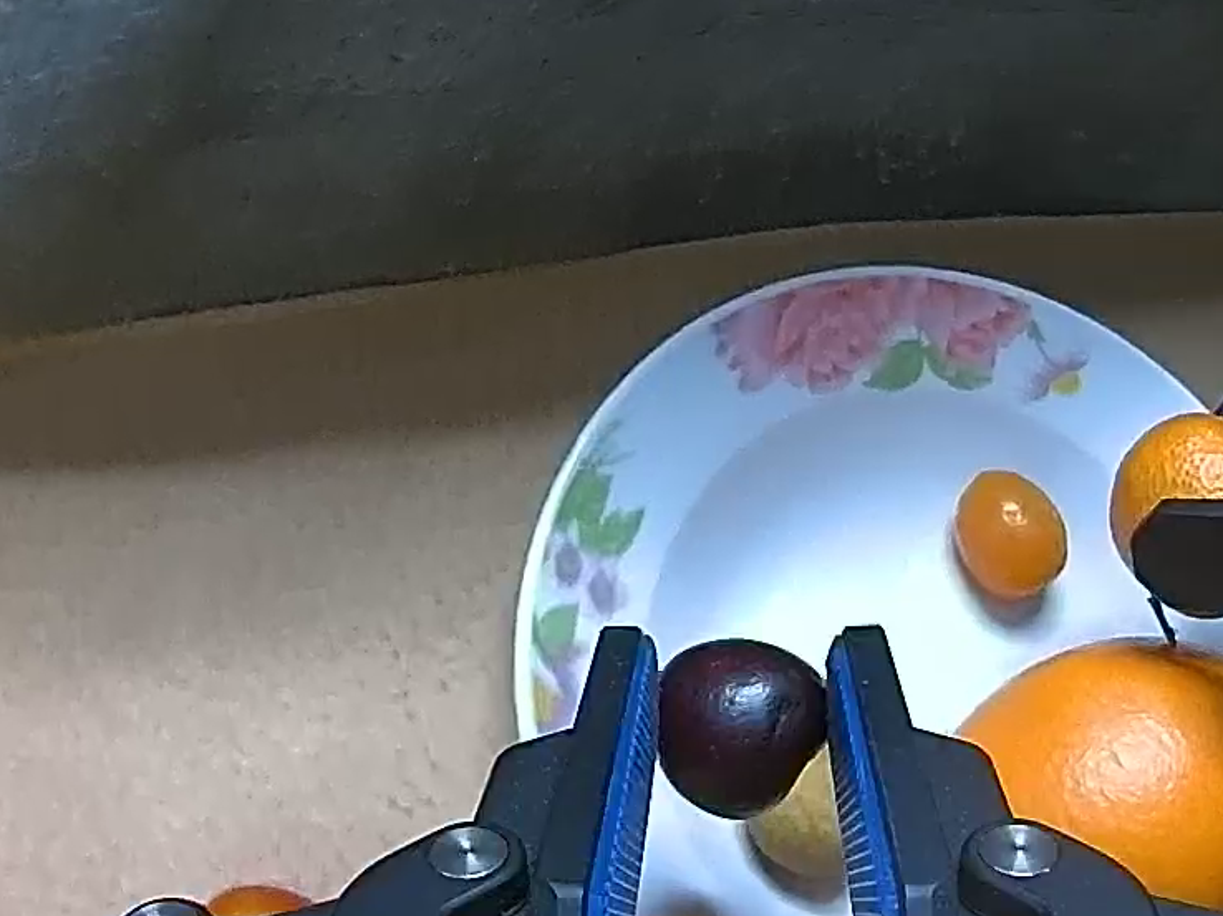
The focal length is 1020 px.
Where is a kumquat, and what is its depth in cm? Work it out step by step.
Location: (1013, 534)
Edges: (964, 493), (1051, 579)
Apparent size = sqrt((1051 - 964)^2 + (579 - 493)^2) = 122 px
Actual size ≈ 2.6 cm
Depth = focal length * actual size / apparent size = 1020 * 2.6 / 122 = 21.7 cm
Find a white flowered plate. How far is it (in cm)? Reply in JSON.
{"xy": [763, 381], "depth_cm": 20.5}
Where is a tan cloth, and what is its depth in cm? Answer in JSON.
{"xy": [17, 620], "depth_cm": 16.3}
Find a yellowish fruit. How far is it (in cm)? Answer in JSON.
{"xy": [797, 830], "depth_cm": 16.4}
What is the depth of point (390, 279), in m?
0.19
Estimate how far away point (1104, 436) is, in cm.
22.3
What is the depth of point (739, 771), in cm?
10.8
